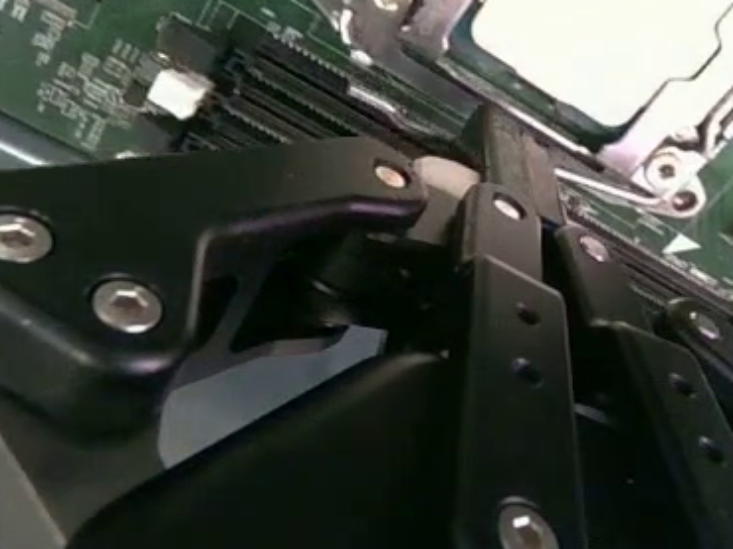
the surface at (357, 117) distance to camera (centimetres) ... 16.4
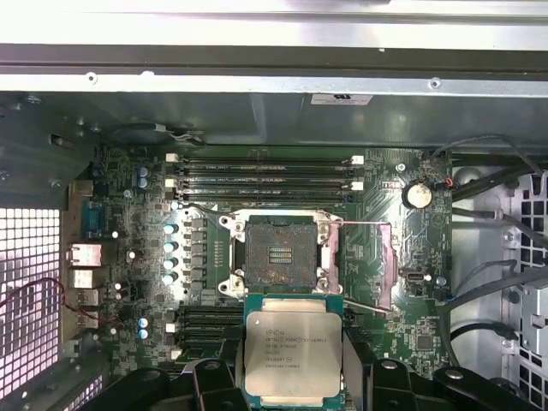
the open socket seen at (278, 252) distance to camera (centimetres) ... 28.2
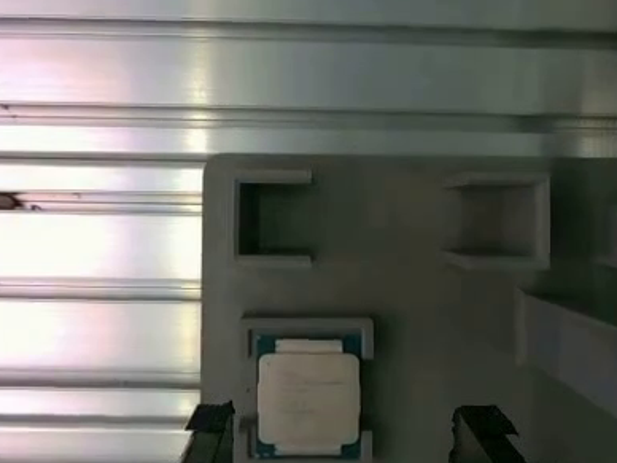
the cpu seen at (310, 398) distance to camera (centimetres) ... 27.0
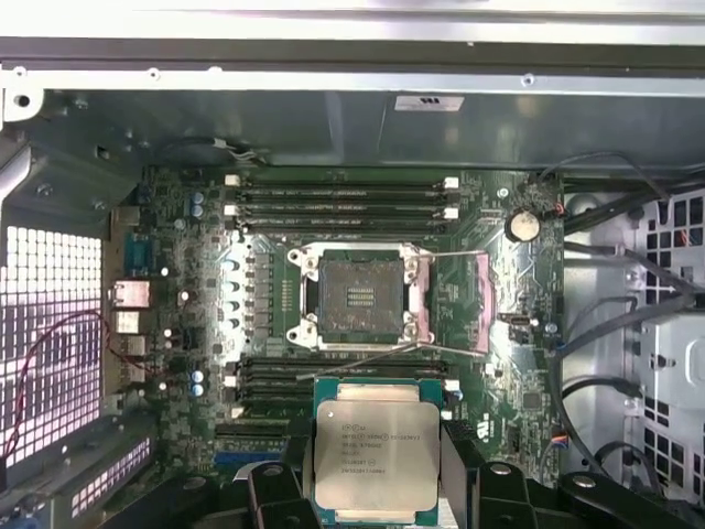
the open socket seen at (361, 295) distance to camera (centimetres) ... 30.7
